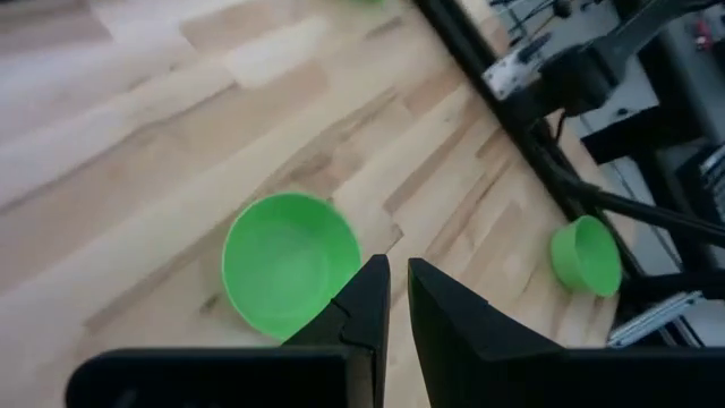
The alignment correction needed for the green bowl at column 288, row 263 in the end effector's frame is 9cm left and 12cm down.
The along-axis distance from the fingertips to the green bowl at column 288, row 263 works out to 21cm.
